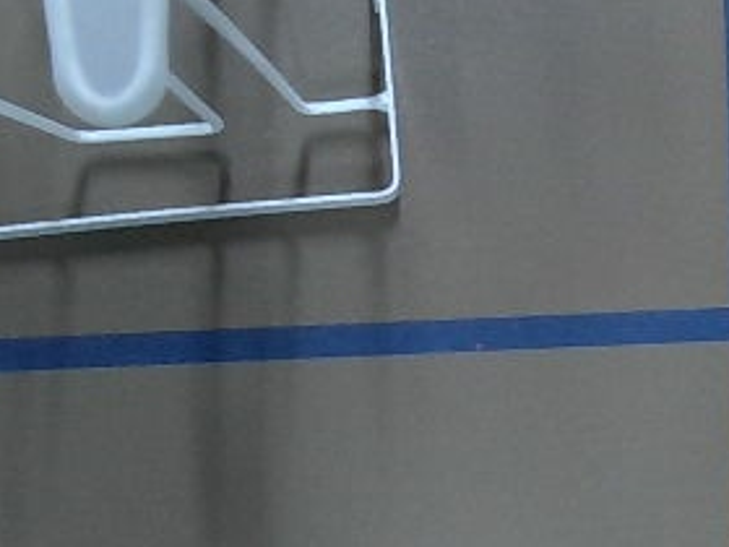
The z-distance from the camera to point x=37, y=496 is 35.9 cm.
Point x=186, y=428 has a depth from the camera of 35.9 cm.
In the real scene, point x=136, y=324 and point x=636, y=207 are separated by 15.3 cm, point to point.
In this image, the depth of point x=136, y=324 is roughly 36.1 cm.
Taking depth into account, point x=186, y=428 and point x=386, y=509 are 6.4 cm apart.
